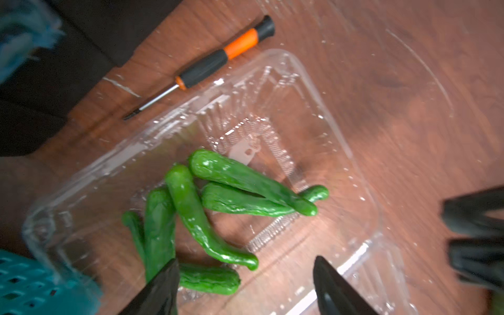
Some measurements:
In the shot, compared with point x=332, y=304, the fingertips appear higher.
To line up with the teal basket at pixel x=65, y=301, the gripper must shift left.
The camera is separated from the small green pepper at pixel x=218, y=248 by 5.3 inches.
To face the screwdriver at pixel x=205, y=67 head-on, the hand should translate 1.4 inches to the left and 3.4 inches up.
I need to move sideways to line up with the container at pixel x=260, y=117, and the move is 0.4 inches to the right.
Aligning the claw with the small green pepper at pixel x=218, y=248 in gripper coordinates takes 1.0 inches to the left and 1.2 inches down.
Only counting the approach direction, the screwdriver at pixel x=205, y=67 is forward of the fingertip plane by 3.9 inches.
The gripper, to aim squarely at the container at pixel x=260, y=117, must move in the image up.
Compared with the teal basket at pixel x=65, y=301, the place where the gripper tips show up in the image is higher.
